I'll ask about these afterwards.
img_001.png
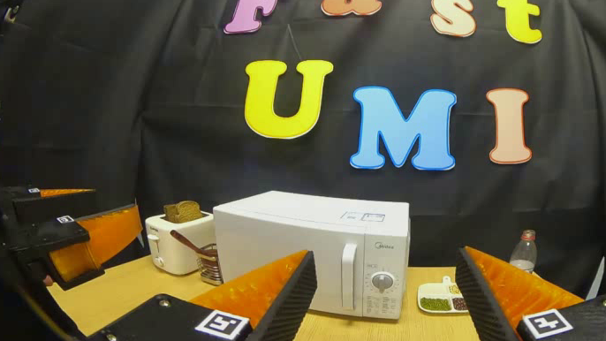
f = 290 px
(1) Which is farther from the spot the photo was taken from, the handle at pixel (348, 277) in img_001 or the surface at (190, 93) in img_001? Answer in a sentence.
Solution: My answer is the surface at (190, 93) in img_001.
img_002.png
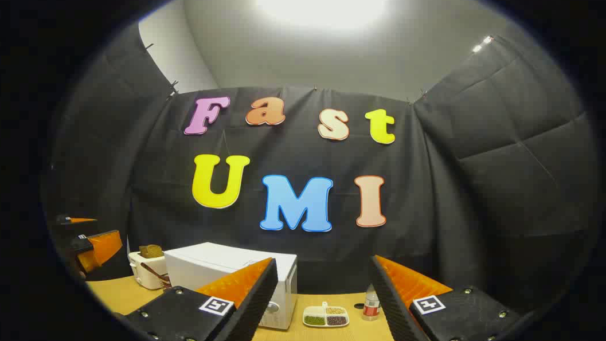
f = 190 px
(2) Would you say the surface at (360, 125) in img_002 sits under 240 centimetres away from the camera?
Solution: Yes
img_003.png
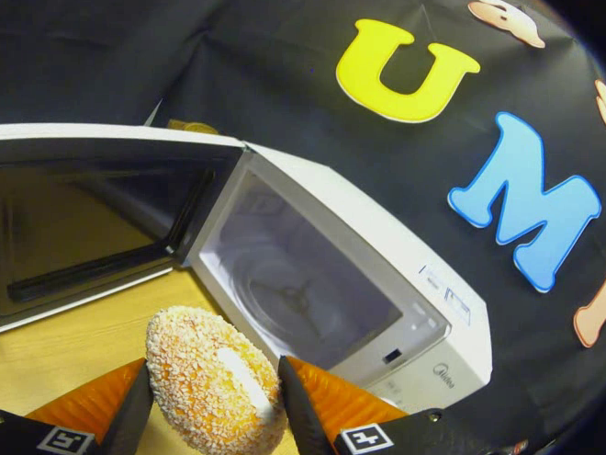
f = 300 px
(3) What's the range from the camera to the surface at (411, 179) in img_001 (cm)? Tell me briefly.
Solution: Estimated at 86.8 centimetres.
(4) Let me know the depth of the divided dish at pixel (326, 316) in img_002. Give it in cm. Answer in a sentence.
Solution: The depth is 44.0 centimetres.
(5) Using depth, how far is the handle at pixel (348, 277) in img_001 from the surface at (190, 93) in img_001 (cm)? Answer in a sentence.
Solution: My estimate is 98.2 centimetres.
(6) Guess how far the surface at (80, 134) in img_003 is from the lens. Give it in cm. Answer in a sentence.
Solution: It's roughly 16.2 centimetres from the lens.
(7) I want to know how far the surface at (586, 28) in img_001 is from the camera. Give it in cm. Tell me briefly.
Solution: Depth: 50.4 centimetres.
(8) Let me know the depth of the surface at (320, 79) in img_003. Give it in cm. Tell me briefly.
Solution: Depth: 71.1 centimetres.
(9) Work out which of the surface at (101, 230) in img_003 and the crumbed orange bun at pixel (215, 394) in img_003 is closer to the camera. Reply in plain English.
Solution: Going with the crumbed orange bun at pixel (215, 394) in img_003.
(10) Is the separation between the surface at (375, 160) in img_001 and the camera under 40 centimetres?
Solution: No
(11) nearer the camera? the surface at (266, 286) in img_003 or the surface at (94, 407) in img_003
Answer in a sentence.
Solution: It looks like the surface at (94, 407) in img_003 is nearer.
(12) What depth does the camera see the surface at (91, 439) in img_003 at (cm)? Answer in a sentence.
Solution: I'd estimate 4.4 centimetres.
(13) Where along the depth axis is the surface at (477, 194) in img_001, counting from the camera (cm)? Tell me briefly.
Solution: Approximately 79.1 centimetres.
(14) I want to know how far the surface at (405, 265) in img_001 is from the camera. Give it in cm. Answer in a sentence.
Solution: It's 48.4 centimetres away.
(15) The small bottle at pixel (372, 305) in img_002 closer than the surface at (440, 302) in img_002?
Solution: No
